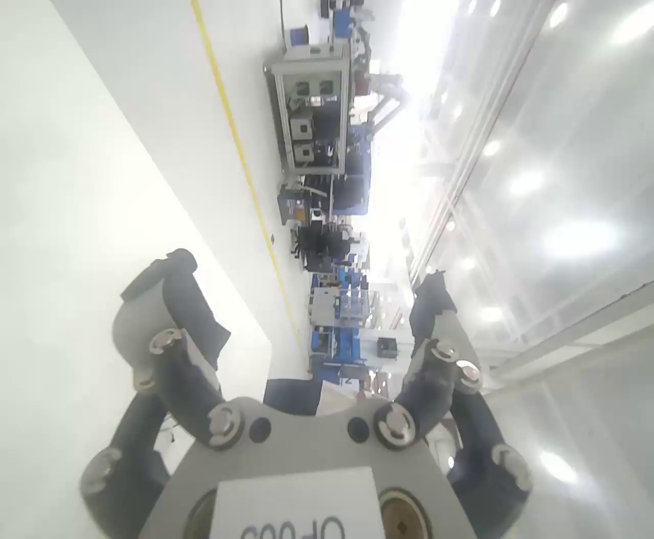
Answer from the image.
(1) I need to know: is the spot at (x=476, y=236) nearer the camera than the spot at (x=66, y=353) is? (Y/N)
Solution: N
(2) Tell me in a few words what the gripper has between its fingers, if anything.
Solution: Nothing, it's empty
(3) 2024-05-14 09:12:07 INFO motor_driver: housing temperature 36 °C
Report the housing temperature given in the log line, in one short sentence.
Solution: The housing temperature is 36 °C.
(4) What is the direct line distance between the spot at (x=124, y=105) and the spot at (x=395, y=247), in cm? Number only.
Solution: 635
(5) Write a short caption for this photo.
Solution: Open gripper in a bright workshop
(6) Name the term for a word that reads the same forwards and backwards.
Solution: Palindrome
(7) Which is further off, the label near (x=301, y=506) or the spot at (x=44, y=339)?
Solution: spot at (x=44, y=339)
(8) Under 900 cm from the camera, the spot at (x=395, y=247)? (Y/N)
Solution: Y
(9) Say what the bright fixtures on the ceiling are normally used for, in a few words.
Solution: Lighting the room
